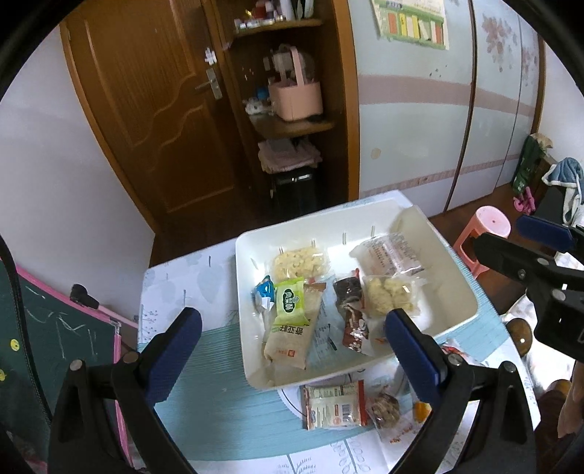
Question: Where in the image do you see the table, and how far from the camera (in mm)? (Use 'N/A' if it's out of view.)
Answer: column 222, row 413, 250 millimeters

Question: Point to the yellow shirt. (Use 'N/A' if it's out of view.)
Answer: N/A

Question: Give the pixel coordinates of the white tray. (Use 'N/A' if it's out of view.)
Answer: column 454, row 277

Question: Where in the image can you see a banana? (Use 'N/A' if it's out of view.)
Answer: N/A

